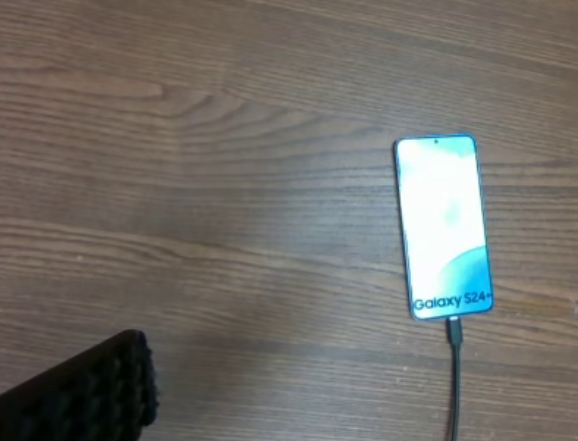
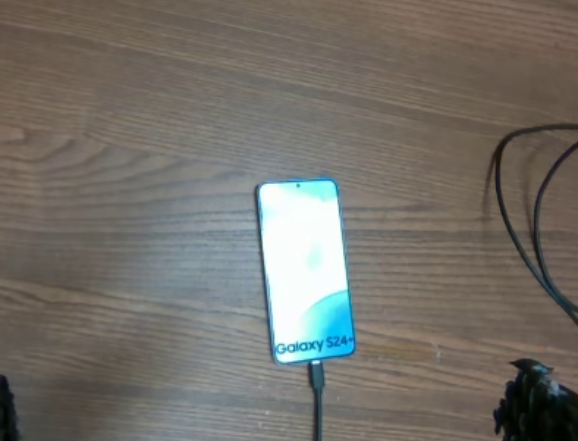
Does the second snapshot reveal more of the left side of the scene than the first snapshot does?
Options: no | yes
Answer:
no
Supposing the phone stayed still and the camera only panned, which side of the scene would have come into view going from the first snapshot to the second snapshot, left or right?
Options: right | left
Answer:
right
